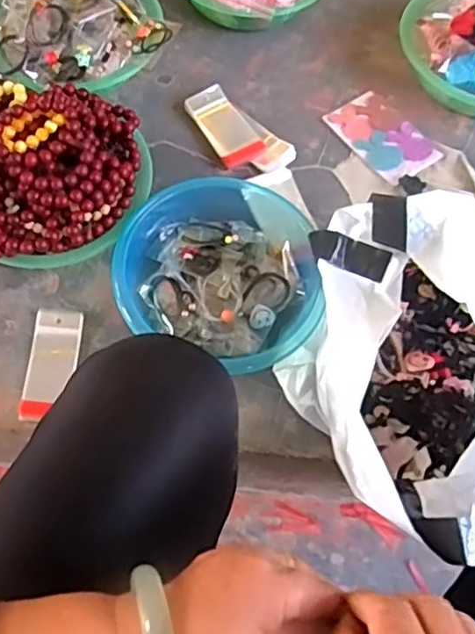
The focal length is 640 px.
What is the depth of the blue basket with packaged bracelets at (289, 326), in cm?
71.1
